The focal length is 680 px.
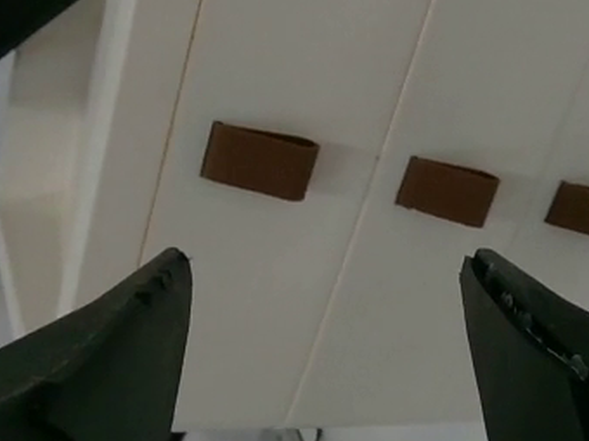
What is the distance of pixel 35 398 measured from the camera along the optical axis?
7.6cm

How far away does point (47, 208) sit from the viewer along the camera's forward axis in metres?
0.374

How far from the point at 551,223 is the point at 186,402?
164 mm

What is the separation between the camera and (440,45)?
0.739ft

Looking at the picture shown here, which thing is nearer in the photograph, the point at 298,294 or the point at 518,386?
the point at 518,386

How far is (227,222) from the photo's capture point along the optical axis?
23.2 centimetres

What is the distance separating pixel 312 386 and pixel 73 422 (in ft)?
0.670

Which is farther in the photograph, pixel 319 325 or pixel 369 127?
pixel 319 325

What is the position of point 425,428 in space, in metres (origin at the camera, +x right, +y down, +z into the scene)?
(0.086, 0.135, 0.452)

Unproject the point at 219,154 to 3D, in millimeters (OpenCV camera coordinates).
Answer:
(-24, -21, 216)

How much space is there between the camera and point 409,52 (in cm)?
22.3

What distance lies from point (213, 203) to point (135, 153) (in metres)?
0.031

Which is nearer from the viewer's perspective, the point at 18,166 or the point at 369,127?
the point at 369,127

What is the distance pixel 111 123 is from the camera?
0.204 metres

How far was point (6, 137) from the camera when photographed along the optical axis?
370 mm

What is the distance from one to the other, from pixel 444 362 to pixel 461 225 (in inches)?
2.81

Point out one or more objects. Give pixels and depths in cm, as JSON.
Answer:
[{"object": "drawer fronts", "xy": [362, 83], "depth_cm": 22.3}, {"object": "knobs", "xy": [260, 159], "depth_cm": 22.1}]

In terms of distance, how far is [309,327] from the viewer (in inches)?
10.47
